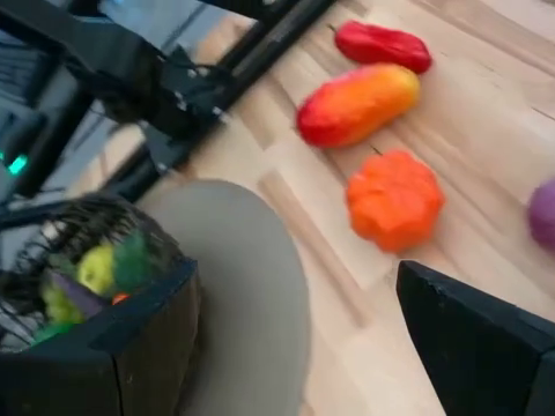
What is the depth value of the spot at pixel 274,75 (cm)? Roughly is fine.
48 centimetres.
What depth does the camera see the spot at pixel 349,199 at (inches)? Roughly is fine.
12 inches.
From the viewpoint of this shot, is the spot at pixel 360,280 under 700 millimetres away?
Yes.
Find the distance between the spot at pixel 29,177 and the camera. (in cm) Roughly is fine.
67 centimetres.
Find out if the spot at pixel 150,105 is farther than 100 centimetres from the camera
No.
